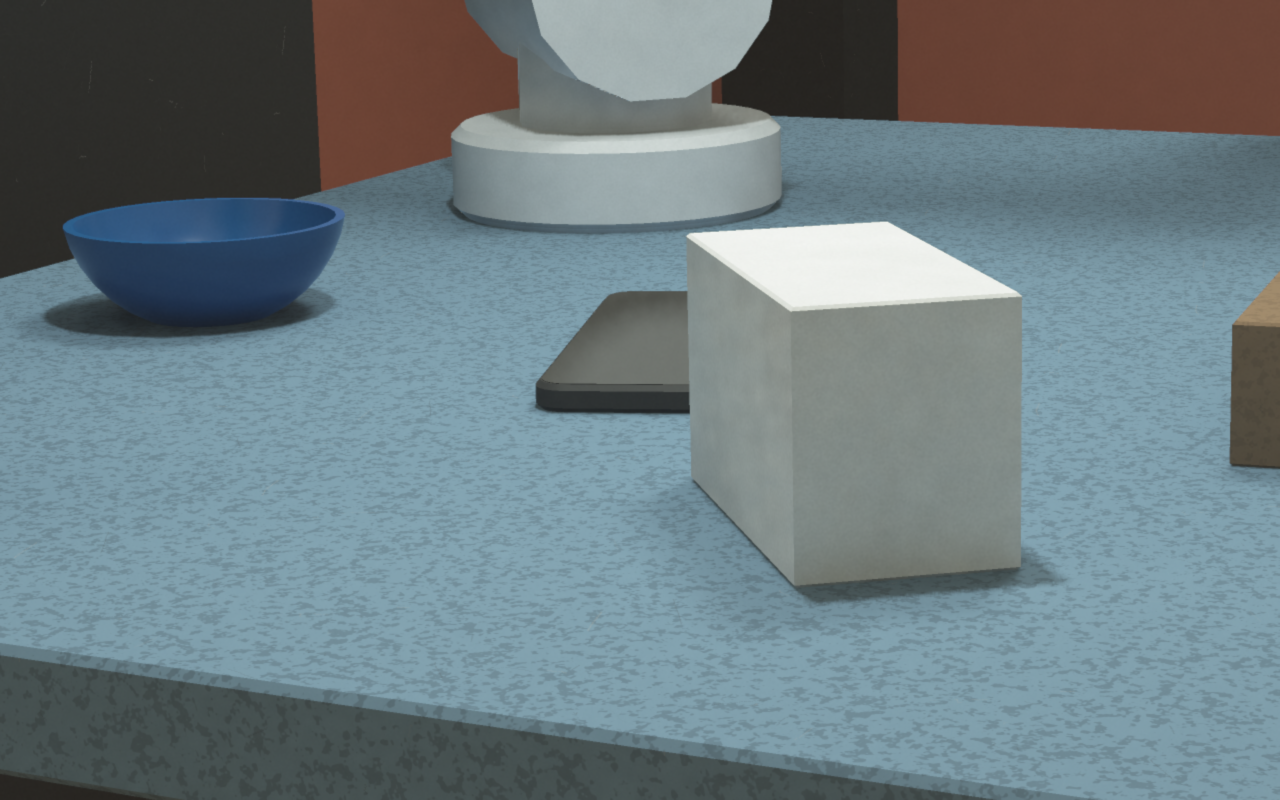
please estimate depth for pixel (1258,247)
about 107.6 cm

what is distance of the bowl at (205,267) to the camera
about 95.1 cm

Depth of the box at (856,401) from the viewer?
about 66.1 cm

